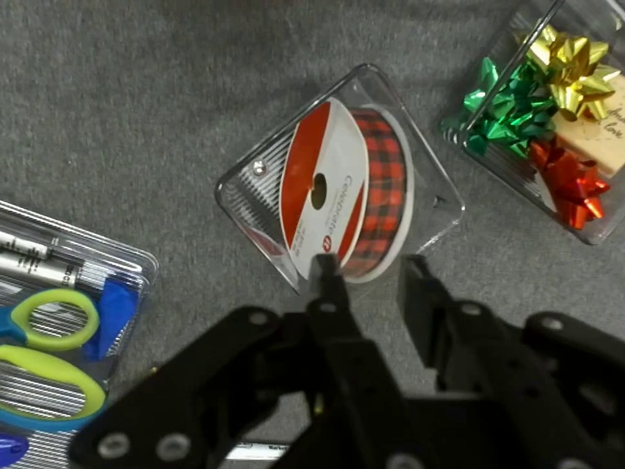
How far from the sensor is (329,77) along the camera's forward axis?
296mm

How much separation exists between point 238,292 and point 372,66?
0.565 ft

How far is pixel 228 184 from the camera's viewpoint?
303mm

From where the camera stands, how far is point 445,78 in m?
0.312

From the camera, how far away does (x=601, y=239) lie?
29.9 cm

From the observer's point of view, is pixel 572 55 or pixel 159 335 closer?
pixel 572 55

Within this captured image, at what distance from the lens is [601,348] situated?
114 mm

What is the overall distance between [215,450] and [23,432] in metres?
0.252

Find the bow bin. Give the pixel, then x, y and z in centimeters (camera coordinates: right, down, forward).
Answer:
[622,195], at (18.7, -2.4, 29.8)

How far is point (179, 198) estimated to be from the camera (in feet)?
0.983

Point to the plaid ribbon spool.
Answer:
(351,189)

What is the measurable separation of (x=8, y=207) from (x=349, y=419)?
0.274 m

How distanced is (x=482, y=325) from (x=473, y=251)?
0.820 feet

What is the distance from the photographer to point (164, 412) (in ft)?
0.284

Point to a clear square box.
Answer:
(256, 195)

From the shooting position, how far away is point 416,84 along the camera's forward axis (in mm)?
310

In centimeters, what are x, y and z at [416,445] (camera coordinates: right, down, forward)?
(1.6, 3.2, 7.4)

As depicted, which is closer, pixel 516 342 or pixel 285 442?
pixel 516 342

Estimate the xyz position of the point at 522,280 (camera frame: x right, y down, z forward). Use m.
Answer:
(0.162, 0.036, 0.379)

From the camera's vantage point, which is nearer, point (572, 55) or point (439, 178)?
point (572, 55)
